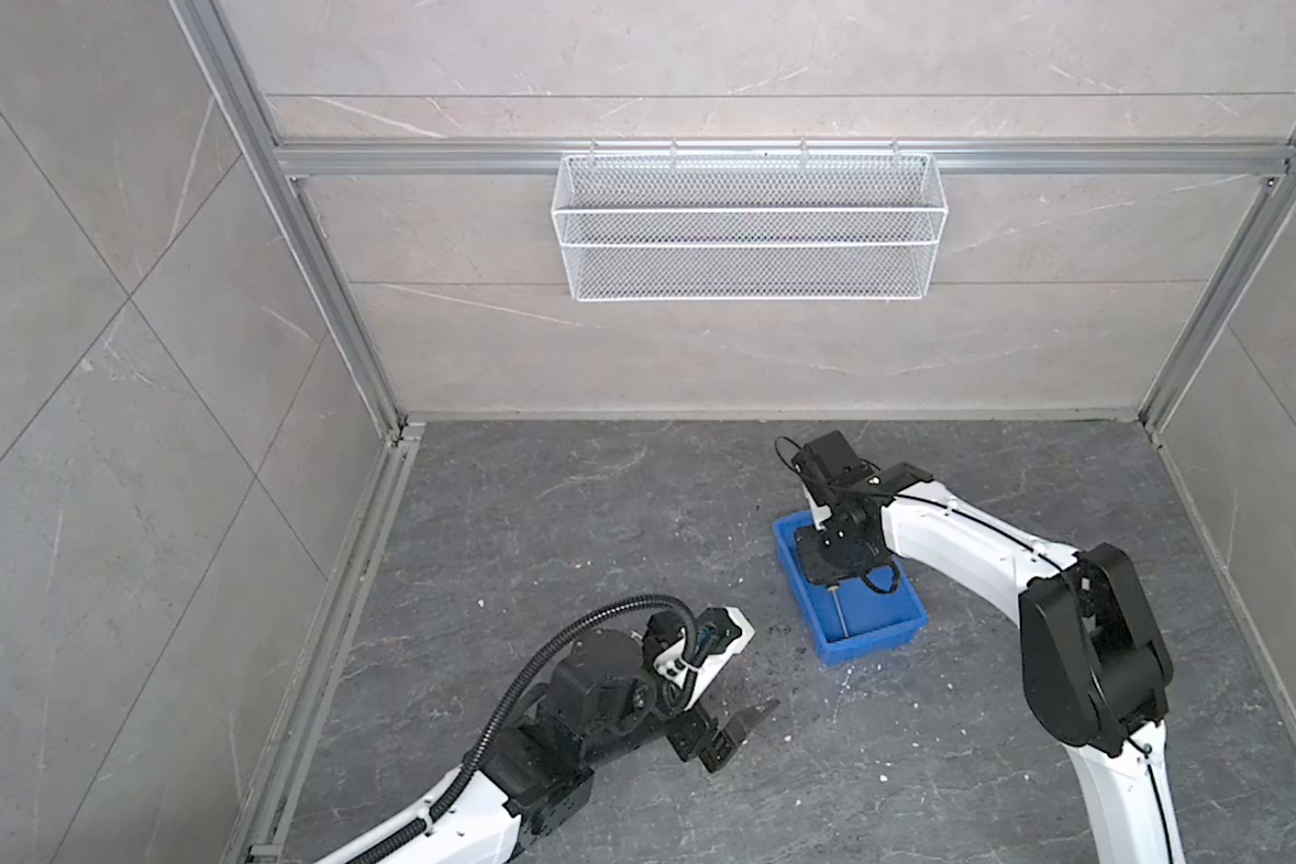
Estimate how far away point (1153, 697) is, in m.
0.594
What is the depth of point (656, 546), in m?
1.085
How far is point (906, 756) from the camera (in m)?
0.899
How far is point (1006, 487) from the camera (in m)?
1.154
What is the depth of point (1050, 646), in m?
0.564
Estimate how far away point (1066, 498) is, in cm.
114.4
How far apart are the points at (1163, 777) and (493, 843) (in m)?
0.501
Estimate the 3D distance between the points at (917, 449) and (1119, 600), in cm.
63.3
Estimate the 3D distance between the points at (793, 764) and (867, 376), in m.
0.592
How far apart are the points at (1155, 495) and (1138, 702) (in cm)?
65.9
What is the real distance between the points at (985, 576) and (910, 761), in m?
0.348
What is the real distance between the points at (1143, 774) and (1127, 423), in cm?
79.3
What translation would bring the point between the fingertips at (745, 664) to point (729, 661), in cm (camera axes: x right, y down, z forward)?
-1.5, -2.6, -10.3
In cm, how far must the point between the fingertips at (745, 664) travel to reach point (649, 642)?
11.3
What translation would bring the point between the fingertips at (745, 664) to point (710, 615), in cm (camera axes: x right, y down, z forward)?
-3.1, -6.8, -11.9
